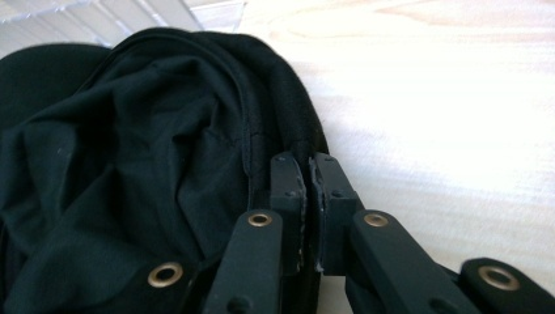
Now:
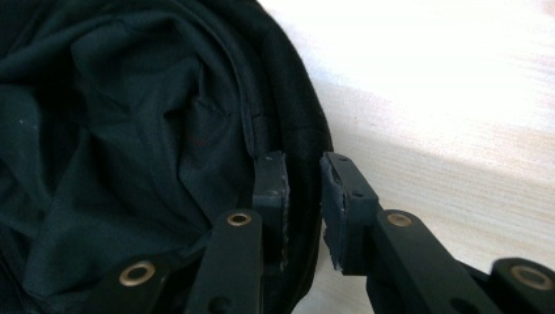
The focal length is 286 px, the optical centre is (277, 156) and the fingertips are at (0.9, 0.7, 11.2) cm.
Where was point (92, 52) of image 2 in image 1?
[128, 93]
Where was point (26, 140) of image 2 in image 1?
[58, 167]
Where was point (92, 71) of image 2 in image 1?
[126, 110]
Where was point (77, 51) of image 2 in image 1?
[118, 93]
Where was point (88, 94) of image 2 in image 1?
[122, 137]
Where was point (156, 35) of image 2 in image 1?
[182, 77]
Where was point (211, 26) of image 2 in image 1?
[224, 61]
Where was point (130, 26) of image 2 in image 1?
[161, 69]
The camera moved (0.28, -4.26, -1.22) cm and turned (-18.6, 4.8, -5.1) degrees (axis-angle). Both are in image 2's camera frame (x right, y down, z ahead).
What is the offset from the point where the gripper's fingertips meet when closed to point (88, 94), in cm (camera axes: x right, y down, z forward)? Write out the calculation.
Same point in image 1: (122, 137)
Lens distortion: small
Without the rotation = (122, 137) rotated by (18.6, -4.8, 5.1) degrees = (80, 17)
Shift in y = 17 − 94 = -77 px
Pixels from centre = 17 − 156 = -139 px
Depth = (focal length × move down − pixels from centre × move ahead) ÷ shift = (286 × (-4.26) − (-139) × (-1.22)) ÷ (-77) = (-1218.36 − 169.58) ÷ (-77) = -1387.94 ÷ (-77) = 18.0 cm
Right of the camera ≈ -12.0 cm
Down from the camera ≈ -4.0 cm
Offset = (right, down, depth) − fingertips = (-12.0, -4.0, 18.0) − (0.9, 0.7, 11.2) = (-12.9, -4.7, 6.8) cm
Between the fingers? no
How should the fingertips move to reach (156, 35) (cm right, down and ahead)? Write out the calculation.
Same point in image 1: (182, 77)
Lens distortion: small
Without the rotation = (182, 77) rotated by (18.6, -4.8, 5.1) degrees = (149, -54)
Shift in y = -54 − 35 = -89 px
Pixels from centre = -54 − 156 = -210 px
Depth = (focal length × move down − pixels from centre × move ahead) ÷ shift = (286 × (-4.26) − (-210) × (-1.22)) ÷ (-89) = (-1218.36 − 256.2) ÷ (-89) = -1474.56 ÷ (-89) = 16.6 cm
Right of the camera = (x − centre x) × depth ÷ focal length = (156 − 277) × 16.6 ÷ 286 = -7.0 cm
Down from the camera = (y − centre y) × depth ÷ focal length = (35 − 156) × 16.6 ÷ 286 = -7.0 cm
Offset = (right, down, depth) − fingertips = (-7.0, -7.0, 16.6) − (0.9, 0.7, 11.2) = (-7.9, -7.7, 5.4) cm
Between the fingers? no
